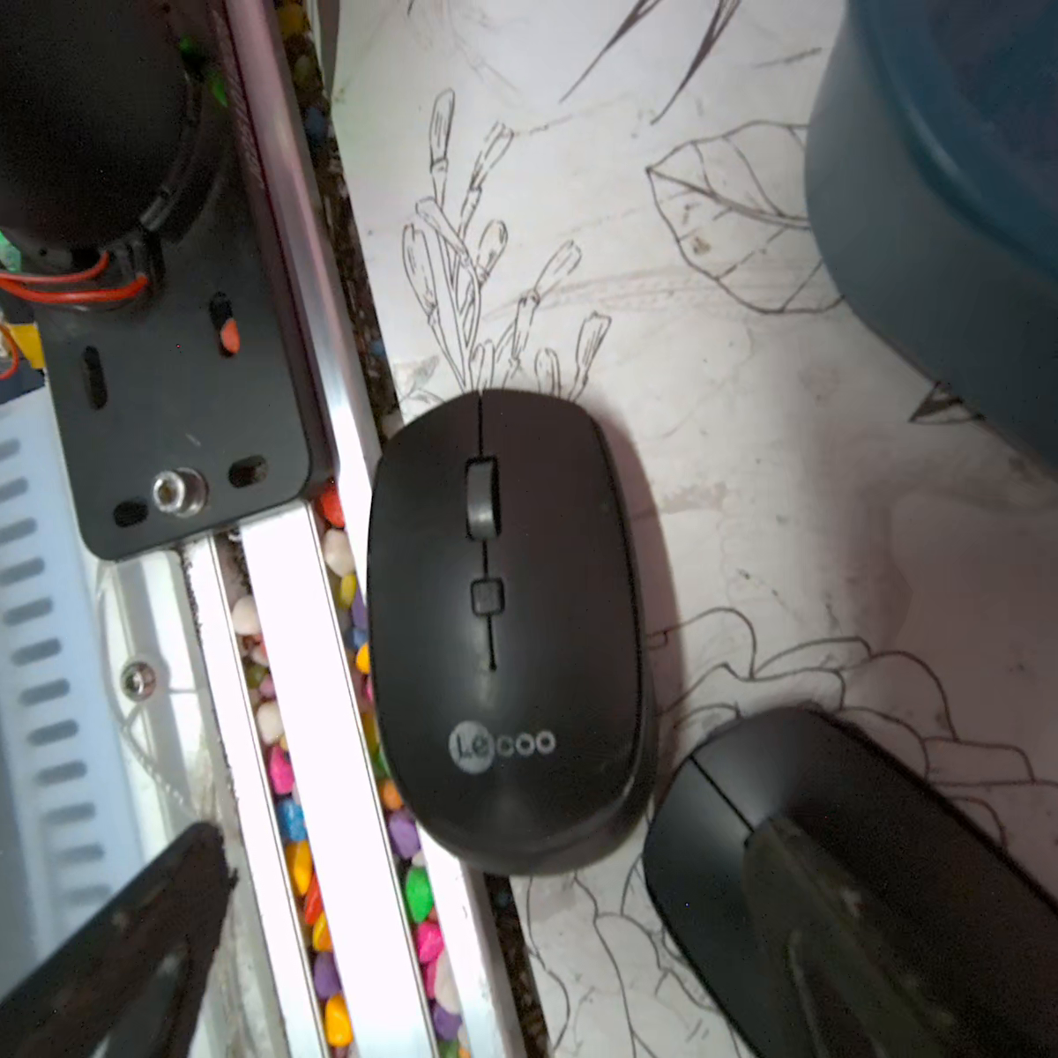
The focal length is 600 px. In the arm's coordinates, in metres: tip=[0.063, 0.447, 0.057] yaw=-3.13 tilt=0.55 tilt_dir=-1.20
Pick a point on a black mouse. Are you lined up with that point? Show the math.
Black mouse: at (510, 659)
Spot straight below the gripper: (506, 819)
Error right in the picture: about 0.000 m
Error up in the picture: about 0.027 m
Picture right, in the arm's axes = (cos(yaw), sin(yaw)) = (cos(-3.13), sin(-3.13)) = (-1.000, -0.012)
Picture up, in the arm's axes = (-sin(yaw), cos(yaw)) = (0.012, -1.000)
Move = error right * picture right + error up * picture up = 0.000 * (-1.000, -0.012) + 0.027 * (0.012, -1.000) = (0.000, -0.027) m
Target = tip + move = (0.063, 0.447) + (0.000, -0.027) = (0.063, 0.420) m
Distance to move = sqrt(0.000^2 + (-0.027)^2) = 0.027 m
Lined up (within 0.02 m)? 0.027 >= 0.02, so no
